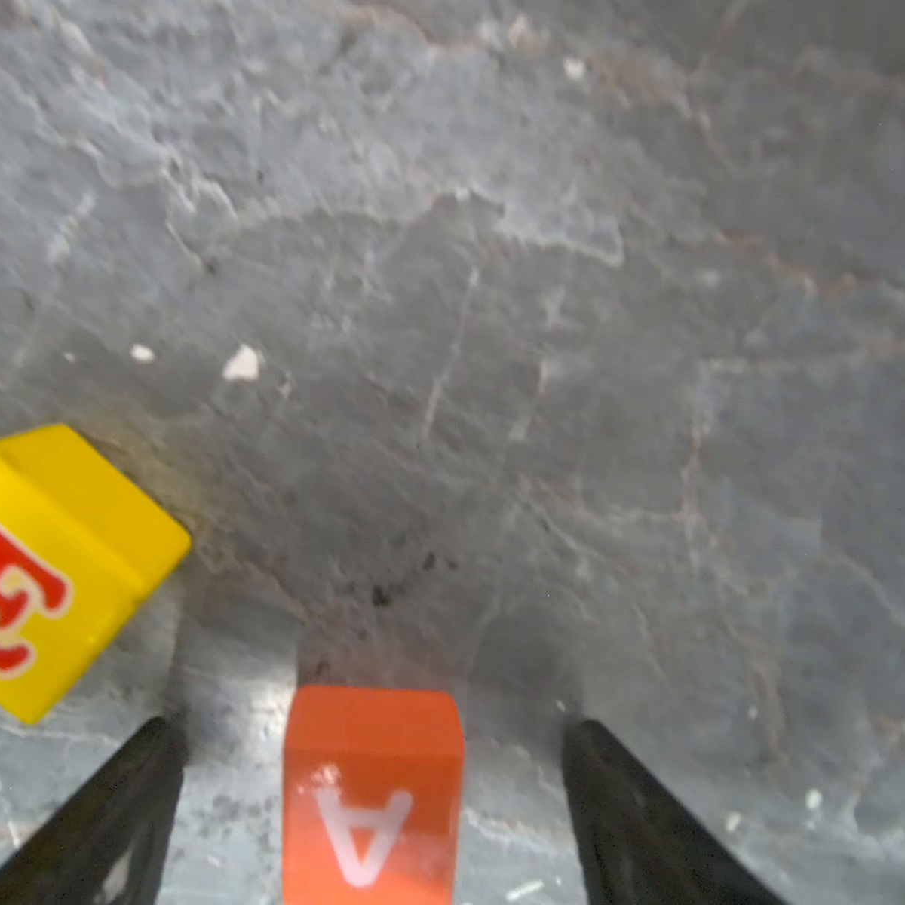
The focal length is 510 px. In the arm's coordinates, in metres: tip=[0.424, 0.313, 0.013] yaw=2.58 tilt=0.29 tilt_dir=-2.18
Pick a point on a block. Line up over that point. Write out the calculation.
Block: at (372, 808)
Going straight down, the gripper lands at: (383, 741)
Offset right in the image ≈ -0.001 m
Offset up in the image ≈ 0.004 m
Image right, in the arm's axes = (cos(yaw), sin(yaw)) = (cos(2.58), sin(2.58)) = (-0.846, 0.533)
Image up, in the arm's axes = (-sin(yaw), cos(yaw)) = (-0.533, -0.846)
Move = offset right · image right + offset up · image up = -0.001 · (-0.846, 0.533) + 0.004 · (-0.533, -0.846) = (-0.001, -0.004) m
Target = tip + move = (0.424, 0.313) + (-0.001, -0.004) = (0.423, 0.309) m
Length of the move = √((-0.001)² + (-0.004)²) = 0.004 m
Lined up before moving (within 0.02 m)? 0.004 < 0.02, so yes
